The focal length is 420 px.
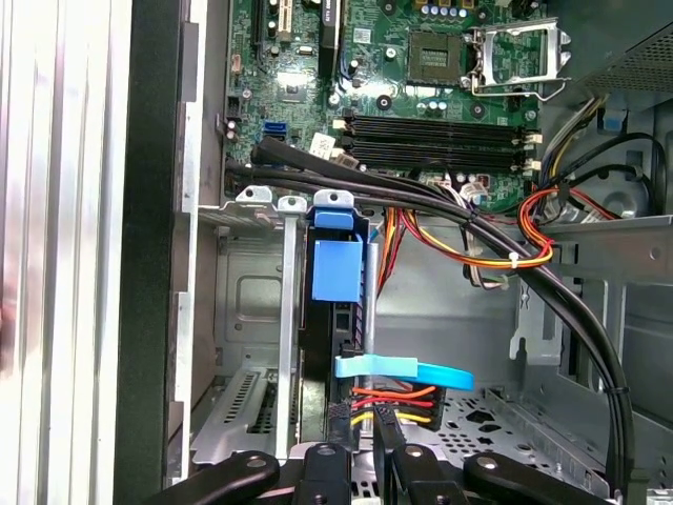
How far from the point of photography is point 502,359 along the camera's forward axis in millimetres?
350

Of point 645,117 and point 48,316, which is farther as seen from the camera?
point 645,117

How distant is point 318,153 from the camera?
25.5cm

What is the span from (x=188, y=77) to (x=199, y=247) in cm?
12.9

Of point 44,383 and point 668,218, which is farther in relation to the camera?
point 44,383

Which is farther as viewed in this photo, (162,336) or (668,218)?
(668,218)

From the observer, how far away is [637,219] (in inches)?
8.75

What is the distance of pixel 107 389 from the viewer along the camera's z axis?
0.330m

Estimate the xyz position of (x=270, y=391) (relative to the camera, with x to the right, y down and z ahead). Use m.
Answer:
(-0.047, 0.095, 0.293)

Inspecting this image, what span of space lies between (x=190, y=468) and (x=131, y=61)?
167 mm

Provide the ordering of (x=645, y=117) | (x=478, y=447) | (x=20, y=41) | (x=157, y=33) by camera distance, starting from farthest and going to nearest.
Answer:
(x=645, y=117) → (x=20, y=41) → (x=478, y=447) → (x=157, y=33)

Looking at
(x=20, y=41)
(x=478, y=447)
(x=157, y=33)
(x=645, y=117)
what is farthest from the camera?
(x=645, y=117)

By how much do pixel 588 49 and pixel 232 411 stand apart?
33.5 cm

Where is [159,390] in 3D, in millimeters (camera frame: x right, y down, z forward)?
(-69, 52, 161)

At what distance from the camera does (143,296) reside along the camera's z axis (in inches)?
6.29

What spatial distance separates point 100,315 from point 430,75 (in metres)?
0.322

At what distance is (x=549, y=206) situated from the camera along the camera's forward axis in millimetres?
317

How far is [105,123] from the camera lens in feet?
1.067

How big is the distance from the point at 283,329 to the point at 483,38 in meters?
0.282

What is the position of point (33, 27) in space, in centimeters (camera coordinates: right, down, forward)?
(-23.4, -17.7, 31.8)

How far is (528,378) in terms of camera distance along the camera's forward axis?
1.096ft

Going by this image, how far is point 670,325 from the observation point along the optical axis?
10.05 inches

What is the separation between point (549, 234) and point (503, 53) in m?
0.148
